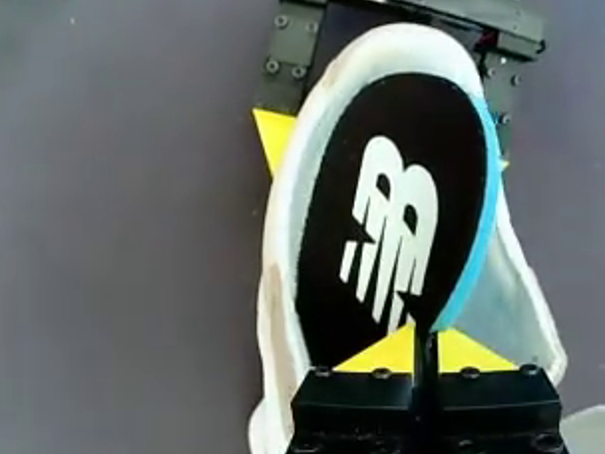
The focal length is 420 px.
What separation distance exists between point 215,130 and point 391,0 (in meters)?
0.118

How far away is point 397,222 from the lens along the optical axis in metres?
0.109

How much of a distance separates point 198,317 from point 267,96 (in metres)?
0.116

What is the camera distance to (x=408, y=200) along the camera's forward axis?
0.108 meters

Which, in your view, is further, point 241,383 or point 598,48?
point 598,48

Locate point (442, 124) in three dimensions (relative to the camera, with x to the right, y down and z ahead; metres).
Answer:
(0.037, -0.027, 0.106)

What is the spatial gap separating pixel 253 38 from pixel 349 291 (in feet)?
0.608

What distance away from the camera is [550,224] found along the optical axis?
225 millimetres

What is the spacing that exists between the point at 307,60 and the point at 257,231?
0.092 metres

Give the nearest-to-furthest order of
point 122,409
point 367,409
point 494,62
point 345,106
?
point 367,409 → point 345,106 → point 494,62 → point 122,409

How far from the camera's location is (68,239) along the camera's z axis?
0.218 metres

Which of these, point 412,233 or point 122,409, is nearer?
point 412,233

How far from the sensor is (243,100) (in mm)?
233

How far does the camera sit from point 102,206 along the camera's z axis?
22.2cm

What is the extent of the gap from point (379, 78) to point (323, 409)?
9.6cm

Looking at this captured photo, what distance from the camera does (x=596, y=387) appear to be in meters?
0.208

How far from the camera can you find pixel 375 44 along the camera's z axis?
0.396ft

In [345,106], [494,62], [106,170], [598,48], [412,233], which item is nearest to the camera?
[412,233]

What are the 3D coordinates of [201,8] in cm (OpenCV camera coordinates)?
(-7.3, -13.4, 24.3)

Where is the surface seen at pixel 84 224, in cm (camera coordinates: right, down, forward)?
(-12.7, 0.3, 22.0)

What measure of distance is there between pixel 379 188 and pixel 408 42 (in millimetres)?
48

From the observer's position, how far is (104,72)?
0.769 ft

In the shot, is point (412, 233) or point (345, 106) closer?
point (412, 233)
